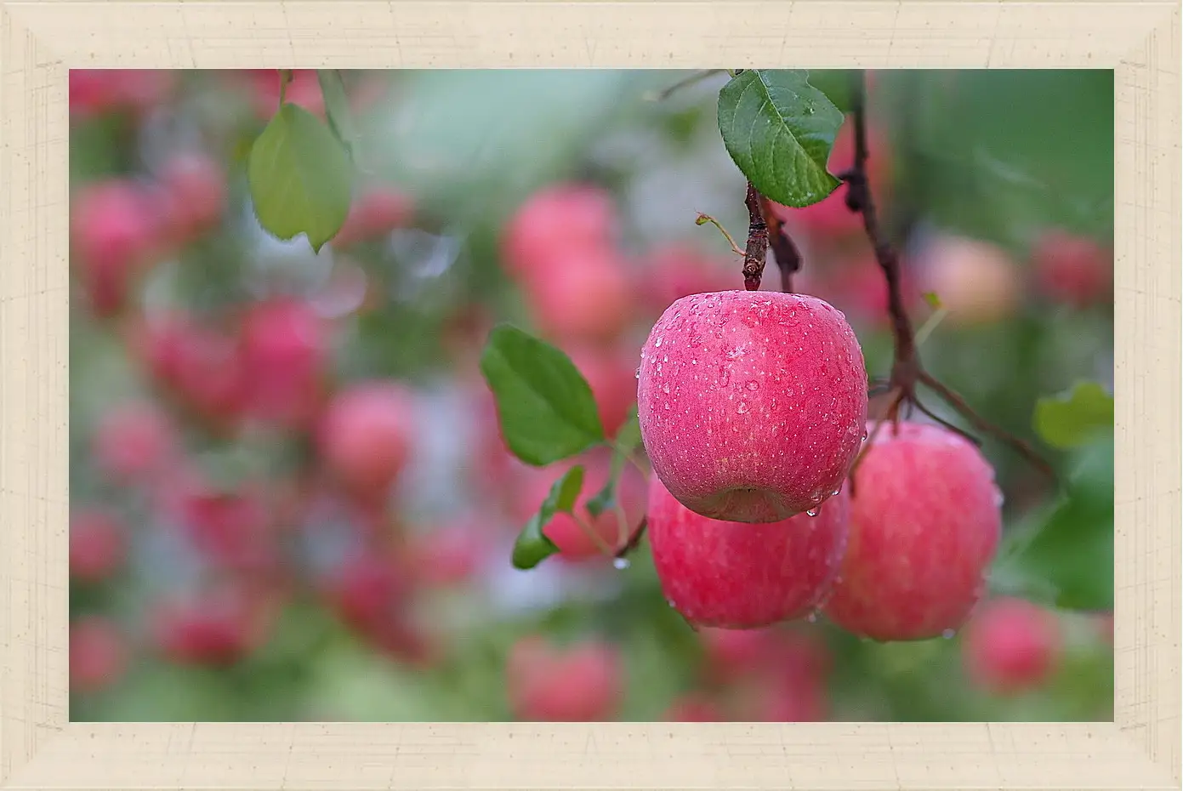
- far object the green leaf at (1070,542) vs the pink apple at (751,402): the green leaf
- physical length of the thin stem at (986,424): 6.9cm
- the pink apple at (751,402) breadth: 7.3cm
- estimated width of the green leaf at (1070,542): 3.9cm
- the thin stem at (986,424) z distance from camera: 69.5cm
